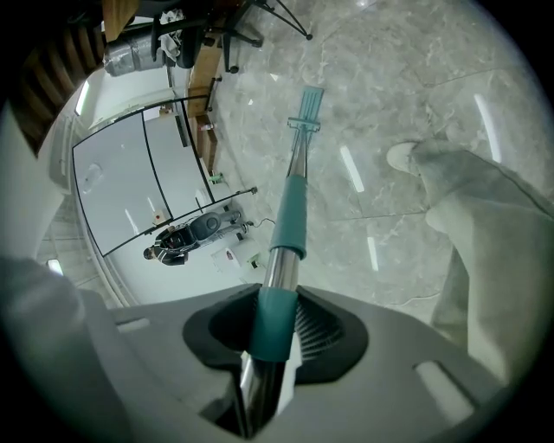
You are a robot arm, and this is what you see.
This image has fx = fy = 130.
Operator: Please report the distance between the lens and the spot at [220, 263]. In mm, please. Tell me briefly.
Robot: It's roughly 2040 millimetres from the lens.
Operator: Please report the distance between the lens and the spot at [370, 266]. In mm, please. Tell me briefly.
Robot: It's roughly 613 millimetres from the lens.
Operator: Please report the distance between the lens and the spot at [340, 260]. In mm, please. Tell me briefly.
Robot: It's roughly 785 millimetres from the lens.
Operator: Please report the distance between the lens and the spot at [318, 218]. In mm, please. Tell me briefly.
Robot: It's roughly 797 millimetres from the lens.
